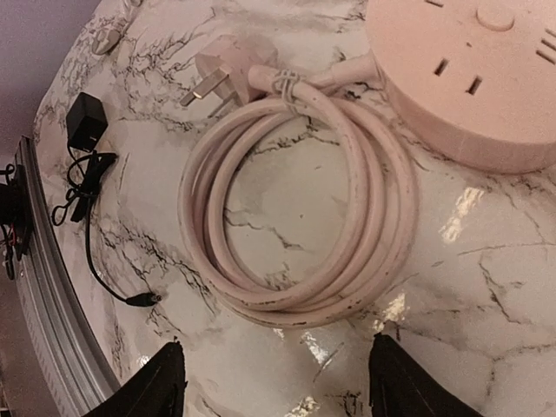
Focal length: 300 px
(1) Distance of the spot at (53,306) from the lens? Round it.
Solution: ~24 cm
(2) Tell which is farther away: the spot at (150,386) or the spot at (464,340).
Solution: The spot at (464,340)
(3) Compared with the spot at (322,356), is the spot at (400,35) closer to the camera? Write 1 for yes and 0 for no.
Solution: 1
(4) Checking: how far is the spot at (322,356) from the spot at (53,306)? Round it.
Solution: ~29 cm
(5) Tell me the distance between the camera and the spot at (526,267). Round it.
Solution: ~8 cm
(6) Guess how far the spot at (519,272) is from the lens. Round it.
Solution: ~8 cm
